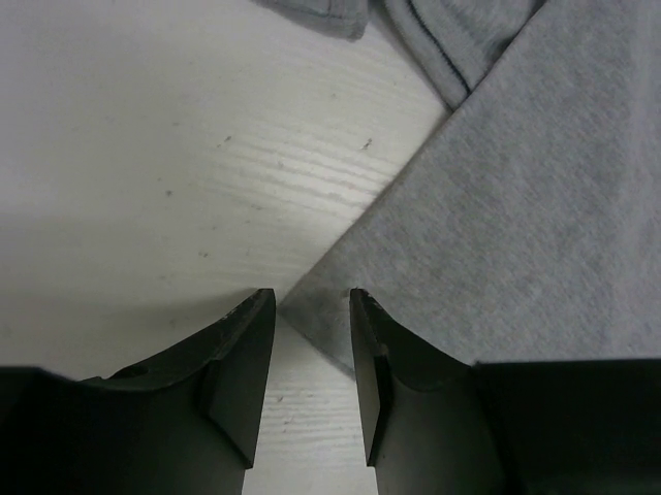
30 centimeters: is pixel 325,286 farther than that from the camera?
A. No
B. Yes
A
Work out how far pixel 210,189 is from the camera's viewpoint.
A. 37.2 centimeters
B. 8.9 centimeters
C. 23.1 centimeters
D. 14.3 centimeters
D
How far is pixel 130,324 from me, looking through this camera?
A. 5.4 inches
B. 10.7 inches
A
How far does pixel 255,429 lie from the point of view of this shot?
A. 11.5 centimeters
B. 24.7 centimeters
A
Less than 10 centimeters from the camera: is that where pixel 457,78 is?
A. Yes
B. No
B
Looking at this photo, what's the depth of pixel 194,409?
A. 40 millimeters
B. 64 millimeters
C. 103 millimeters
B
